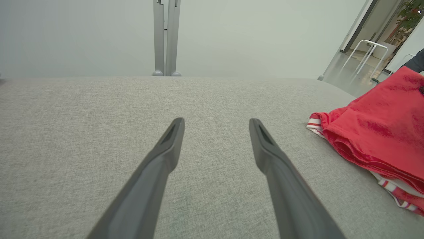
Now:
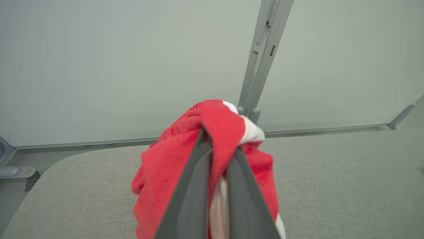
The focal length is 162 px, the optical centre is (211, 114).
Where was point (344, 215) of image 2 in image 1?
[222, 110]
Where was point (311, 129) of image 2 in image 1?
hidden
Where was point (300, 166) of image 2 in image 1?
[189, 83]
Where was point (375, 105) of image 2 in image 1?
[289, 74]
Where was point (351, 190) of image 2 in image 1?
[237, 96]
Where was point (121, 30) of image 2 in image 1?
out of view
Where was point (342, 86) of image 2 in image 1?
[254, 51]
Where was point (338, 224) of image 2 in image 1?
[213, 115]
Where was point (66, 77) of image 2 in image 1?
out of view
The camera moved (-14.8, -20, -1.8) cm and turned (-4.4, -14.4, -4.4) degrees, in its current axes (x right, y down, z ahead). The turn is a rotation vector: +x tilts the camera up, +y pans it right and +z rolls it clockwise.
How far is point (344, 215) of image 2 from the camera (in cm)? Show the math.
Same point in image 1: (222, 110)
Lens distortion: too large to triangulate
Depth: about 26.9 cm
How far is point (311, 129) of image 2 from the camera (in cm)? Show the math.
Same point in image 1: hidden, so can't triangulate
Depth: about 82.4 cm
